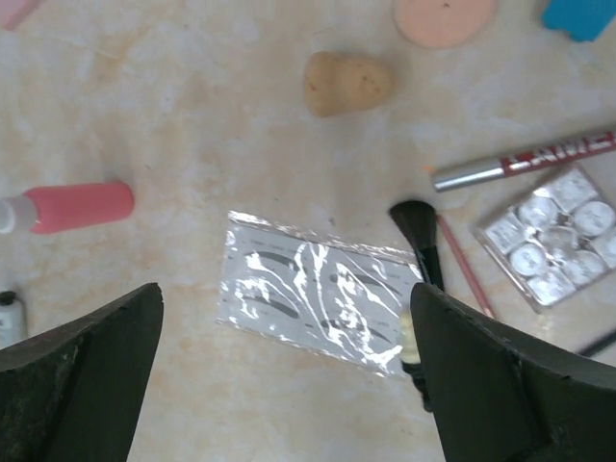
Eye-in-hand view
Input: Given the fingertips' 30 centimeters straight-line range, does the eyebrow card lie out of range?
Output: no
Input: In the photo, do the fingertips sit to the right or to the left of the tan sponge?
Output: left
